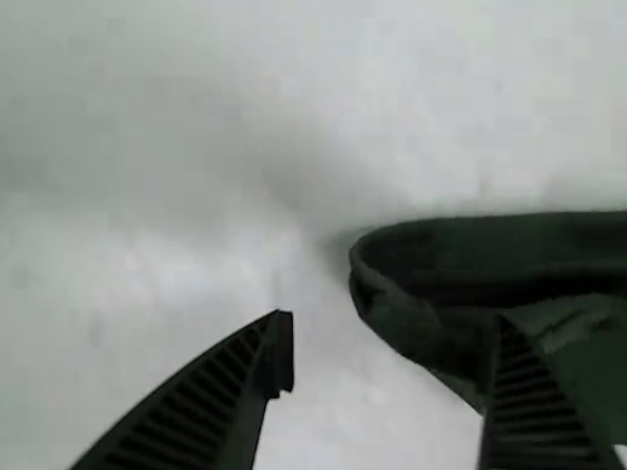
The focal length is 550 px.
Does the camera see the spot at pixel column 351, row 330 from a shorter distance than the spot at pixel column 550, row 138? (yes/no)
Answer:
no
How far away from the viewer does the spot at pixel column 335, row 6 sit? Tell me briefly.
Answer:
About 4.5 inches.
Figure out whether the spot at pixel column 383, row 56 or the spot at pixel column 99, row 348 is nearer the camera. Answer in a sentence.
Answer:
The spot at pixel column 383, row 56 is closer.
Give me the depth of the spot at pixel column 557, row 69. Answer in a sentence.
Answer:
I'd say 4.7 inches.
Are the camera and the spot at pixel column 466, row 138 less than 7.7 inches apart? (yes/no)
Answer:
yes
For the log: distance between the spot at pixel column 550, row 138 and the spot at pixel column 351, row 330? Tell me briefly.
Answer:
Close to 2.8 inches.
